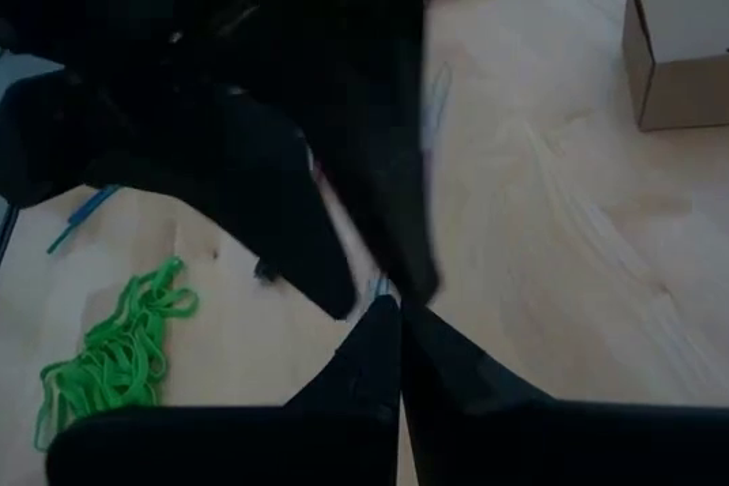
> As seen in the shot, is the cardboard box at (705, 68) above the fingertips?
Yes.
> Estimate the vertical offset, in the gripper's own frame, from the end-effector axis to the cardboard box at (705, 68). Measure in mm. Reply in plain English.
61 millimeters up in the tool frame.
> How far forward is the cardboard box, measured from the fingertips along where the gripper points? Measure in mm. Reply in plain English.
177 millimeters.
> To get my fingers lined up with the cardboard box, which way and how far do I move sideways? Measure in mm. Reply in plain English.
It comes to 194 millimeters right.
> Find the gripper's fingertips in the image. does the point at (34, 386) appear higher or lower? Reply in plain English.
The point at (34, 386) is lower in the image.
